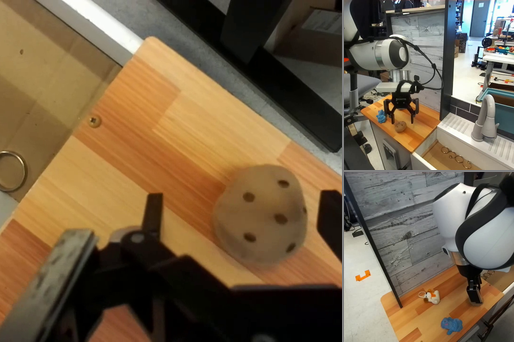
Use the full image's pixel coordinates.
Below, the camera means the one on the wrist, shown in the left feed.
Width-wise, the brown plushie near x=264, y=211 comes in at 5.5 centimetres.
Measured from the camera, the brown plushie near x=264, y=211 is 19.8 centimetres away.
